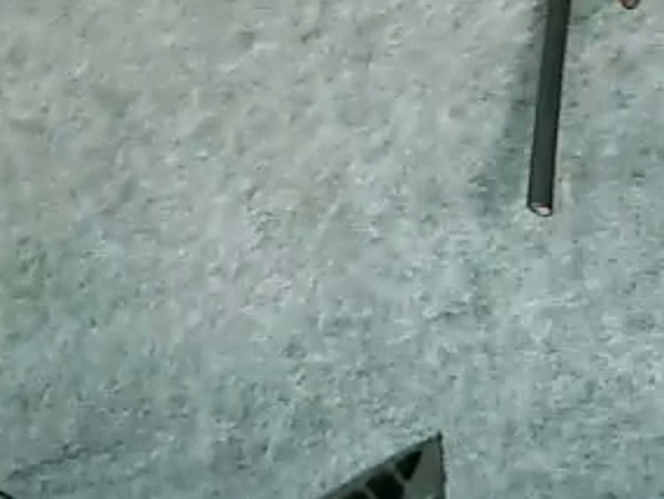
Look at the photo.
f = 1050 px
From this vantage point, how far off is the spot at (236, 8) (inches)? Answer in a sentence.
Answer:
The spot at (236, 8) has a depth from the camera of 9.9 in.
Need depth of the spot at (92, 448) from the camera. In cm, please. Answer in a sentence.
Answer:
The range from the camera to the spot at (92, 448) is 23.4 cm.
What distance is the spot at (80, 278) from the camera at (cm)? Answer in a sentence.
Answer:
The distance between the lens and the spot at (80, 278) is 24.8 cm.
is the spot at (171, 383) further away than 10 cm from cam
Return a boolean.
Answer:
True
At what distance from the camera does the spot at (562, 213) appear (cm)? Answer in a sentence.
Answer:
The spot at (562, 213) sits 20.6 cm from the camera.
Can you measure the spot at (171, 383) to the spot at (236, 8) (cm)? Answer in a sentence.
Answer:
The segment joining the spot at (171, 383) and the spot at (236, 8) has a length of 8.8 cm.
